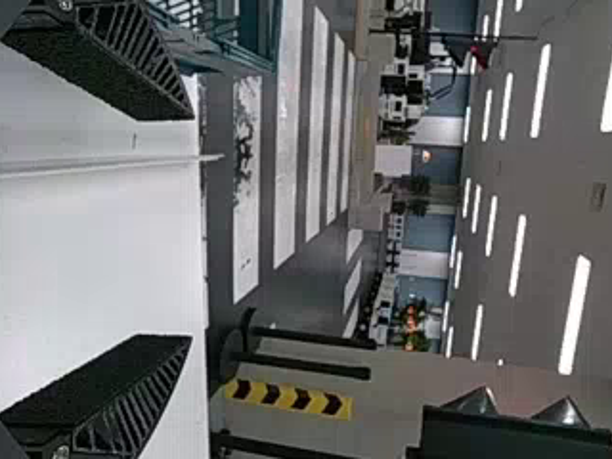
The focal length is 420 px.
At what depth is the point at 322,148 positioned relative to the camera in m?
4.490

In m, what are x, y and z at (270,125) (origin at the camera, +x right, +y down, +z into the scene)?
(-0.241, -0.732, 2.938)

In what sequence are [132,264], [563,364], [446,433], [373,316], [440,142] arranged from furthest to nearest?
[440,142] > [373,316] > [563,364] > [446,433] > [132,264]

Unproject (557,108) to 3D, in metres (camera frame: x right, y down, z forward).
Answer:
(3.092, -1.498, 4.824)

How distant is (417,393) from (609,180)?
252.4cm

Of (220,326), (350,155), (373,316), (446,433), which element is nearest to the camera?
(446,433)

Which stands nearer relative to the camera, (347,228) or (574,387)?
(574,387)

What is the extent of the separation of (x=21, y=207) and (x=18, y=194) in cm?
1.2

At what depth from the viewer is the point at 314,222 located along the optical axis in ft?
14.722

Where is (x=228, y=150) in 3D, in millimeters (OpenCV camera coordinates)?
(-427, -445, 2361)

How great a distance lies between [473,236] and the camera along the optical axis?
9.978 m

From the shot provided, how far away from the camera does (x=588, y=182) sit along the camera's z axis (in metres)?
3.767

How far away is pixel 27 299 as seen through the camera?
368mm

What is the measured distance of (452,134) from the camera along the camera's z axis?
12.244m

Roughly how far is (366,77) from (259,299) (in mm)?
4988

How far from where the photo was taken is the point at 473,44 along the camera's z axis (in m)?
5.605

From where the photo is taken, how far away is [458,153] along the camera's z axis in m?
12.256

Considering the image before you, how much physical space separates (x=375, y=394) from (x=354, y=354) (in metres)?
0.525

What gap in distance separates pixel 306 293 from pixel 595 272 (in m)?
2.729

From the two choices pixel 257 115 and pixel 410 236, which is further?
pixel 410 236

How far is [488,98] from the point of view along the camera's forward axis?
9.596m

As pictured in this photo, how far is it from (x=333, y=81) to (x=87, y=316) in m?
4.691
